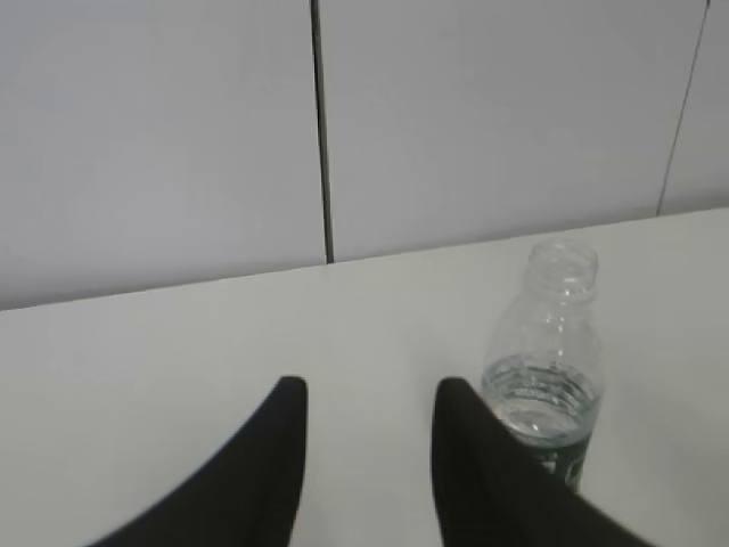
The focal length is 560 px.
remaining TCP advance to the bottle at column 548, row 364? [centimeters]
13.4
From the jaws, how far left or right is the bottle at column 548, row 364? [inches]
3.4 to the right
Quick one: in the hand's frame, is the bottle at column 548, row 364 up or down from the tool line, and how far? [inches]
2.9 down
